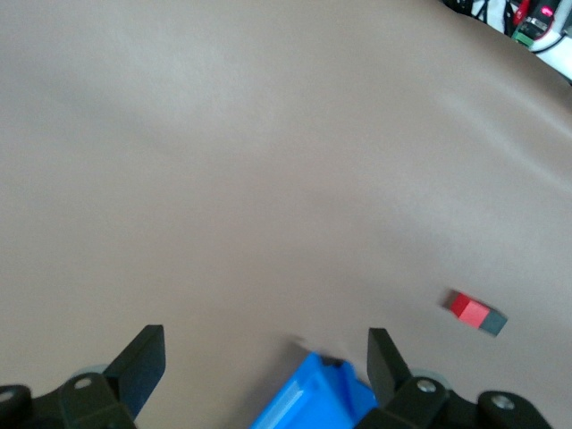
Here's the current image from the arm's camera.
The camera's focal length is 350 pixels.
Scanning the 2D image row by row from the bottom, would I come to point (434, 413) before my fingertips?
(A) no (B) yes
(B) yes
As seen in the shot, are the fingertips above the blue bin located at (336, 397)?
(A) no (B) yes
(B) yes
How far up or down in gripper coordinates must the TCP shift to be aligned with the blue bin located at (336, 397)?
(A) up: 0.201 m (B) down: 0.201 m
(B) down: 0.201 m
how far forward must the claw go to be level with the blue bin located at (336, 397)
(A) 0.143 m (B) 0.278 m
(B) 0.278 m
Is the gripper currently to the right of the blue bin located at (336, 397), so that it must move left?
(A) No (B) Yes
(A) No
